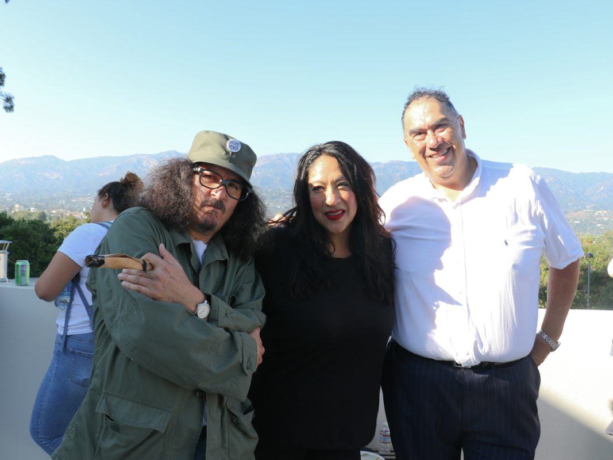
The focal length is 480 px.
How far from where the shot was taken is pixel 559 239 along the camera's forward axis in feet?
6.69

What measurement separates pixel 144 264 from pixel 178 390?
0.43 m

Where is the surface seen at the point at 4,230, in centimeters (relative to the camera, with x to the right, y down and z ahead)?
(-1086, 1, 1720)

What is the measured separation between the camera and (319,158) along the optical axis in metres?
2.13

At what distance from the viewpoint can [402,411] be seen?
6.62ft

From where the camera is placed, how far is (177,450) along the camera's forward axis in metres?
1.51

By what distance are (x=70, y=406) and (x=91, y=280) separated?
1.20 metres

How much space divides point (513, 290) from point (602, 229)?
39.2 m

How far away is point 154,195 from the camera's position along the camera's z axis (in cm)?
174

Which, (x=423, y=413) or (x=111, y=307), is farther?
(x=423, y=413)

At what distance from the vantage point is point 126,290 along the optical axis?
142cm

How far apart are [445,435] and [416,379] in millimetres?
238

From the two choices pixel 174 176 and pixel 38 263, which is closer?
pixel 174 176

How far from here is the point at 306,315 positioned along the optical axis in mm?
1906

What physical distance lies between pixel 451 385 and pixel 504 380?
209 millimetres

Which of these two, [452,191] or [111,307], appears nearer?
[111,307]

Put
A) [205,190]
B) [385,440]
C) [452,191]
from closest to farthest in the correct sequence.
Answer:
1. [205,190]
2. [452,191]
3. [385,440]

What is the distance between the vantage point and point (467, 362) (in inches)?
73.9

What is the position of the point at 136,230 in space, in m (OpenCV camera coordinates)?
(-0.56, 0.00, 1.57)

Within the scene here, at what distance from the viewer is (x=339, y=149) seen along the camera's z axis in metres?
2.12

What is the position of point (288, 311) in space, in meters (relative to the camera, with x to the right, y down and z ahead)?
(-0.07, 0.33, 1.93)

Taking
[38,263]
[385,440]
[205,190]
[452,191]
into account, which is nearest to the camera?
[205,190]

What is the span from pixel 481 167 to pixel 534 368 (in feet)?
2.92
